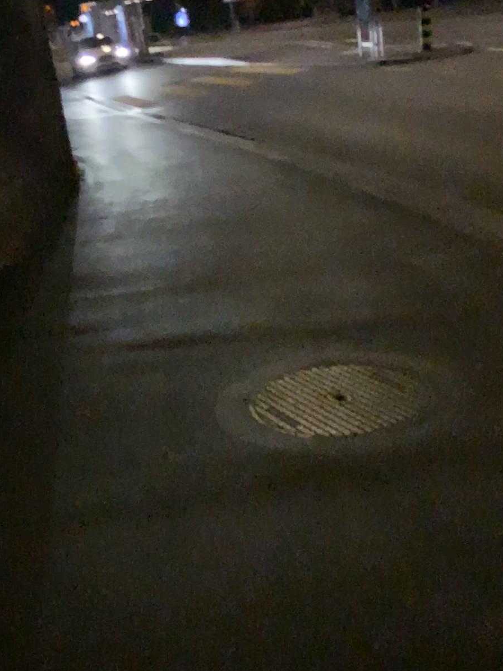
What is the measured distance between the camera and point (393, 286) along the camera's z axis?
4.82 meters

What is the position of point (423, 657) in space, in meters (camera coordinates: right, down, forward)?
(0.40, 0.75, 2.05)

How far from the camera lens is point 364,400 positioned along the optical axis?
3.49 metres

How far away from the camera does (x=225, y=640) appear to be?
7.09 feet

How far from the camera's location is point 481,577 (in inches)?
91.8

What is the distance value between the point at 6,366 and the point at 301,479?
1.87 m

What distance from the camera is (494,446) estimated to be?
3039mm

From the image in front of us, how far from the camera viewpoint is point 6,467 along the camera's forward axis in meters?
3.19

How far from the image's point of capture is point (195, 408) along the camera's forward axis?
3546 millimetres

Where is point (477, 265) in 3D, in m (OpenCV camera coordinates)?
(1.27, -0.39, 5.06)

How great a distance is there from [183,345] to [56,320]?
3.03ft

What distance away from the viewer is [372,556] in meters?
2.47

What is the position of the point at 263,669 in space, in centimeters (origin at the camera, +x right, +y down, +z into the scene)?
(3, 79, 206)

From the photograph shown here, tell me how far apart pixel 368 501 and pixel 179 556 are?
0.63 m

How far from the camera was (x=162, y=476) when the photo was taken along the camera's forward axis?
303 centimetres
